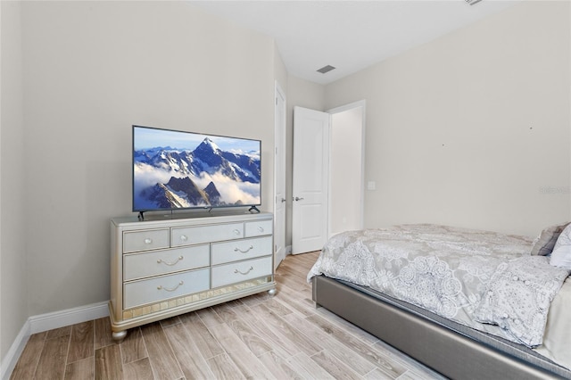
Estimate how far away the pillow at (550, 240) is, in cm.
153.3
